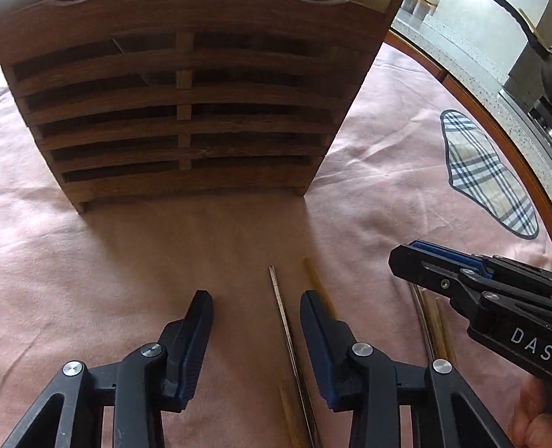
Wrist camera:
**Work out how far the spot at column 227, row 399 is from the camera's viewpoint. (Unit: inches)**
4 inches

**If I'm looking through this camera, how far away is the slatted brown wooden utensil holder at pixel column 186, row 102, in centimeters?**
10 centimeters

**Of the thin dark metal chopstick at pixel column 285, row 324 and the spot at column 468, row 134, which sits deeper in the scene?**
the spot at column 468, row 134

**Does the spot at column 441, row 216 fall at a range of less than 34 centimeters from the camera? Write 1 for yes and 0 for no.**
1

